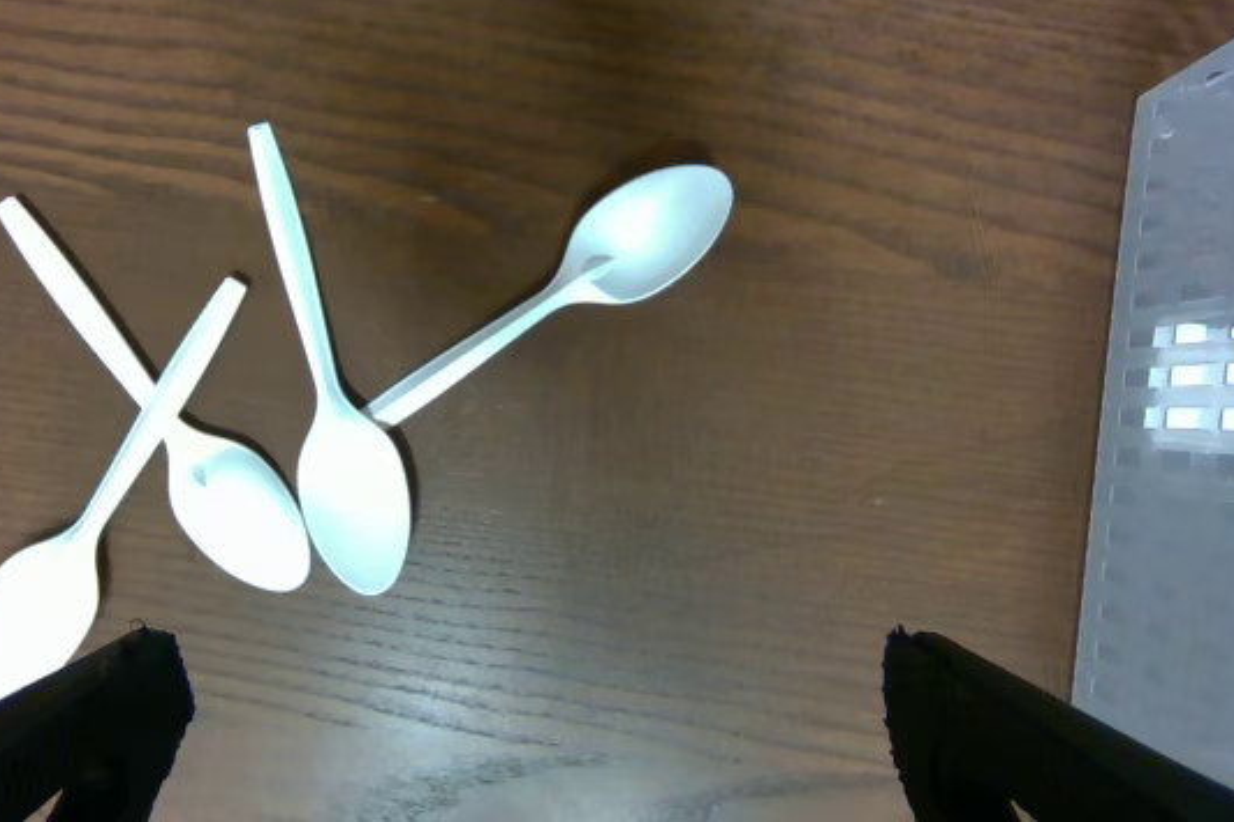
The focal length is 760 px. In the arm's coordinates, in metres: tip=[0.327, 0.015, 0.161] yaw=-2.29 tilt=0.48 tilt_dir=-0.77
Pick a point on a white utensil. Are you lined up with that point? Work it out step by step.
White utensil: at (28, 617)
Where the gripper would land: (511, 514)
Offset right in the picture ≈ -0.165 m
Offset up in the picture ≈ -0.036 m
Picture right, in the arm's axes = (cos(yaw), sin(yaw)) = (cos(-2.29), sin(-2.29)) = (-0.659, -0.752)
Picture up, in the arm's axes = (-sin(yaw), cos(yaw)) = (0.752, -0.659)
Move = offset right * picture right + offset up * picture up = -0.165 * (-0.659, -0.752) + (-0.036) * (0.752, -0.659) = (0.082, 0.148) m
Target = tip + move = (0.327, 0.015) + (0.082, 0.148) = (0.409, 0.163) m
Length of the move = sqrt(0.082^2 + 0.148^2) = 0.169 m
Lined up (within 0.02 m)? 0.169 >= 0.02, so no
